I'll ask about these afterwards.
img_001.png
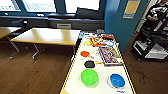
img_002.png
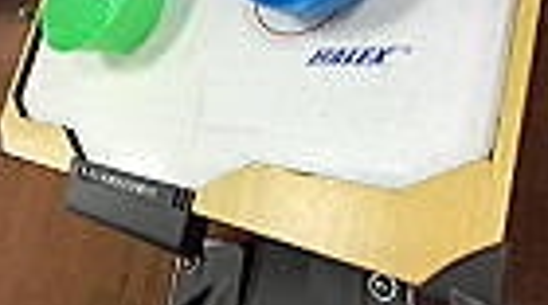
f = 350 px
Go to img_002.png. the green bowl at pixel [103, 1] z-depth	22.1 in
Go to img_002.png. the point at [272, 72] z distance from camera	14.3 in
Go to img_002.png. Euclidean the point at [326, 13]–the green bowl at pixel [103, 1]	16.2 in
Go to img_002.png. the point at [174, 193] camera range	15.5 in
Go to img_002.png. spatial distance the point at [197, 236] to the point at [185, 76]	7.5 in
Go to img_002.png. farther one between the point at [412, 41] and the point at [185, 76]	the point at [185, 76]
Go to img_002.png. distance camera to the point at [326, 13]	12.8 in
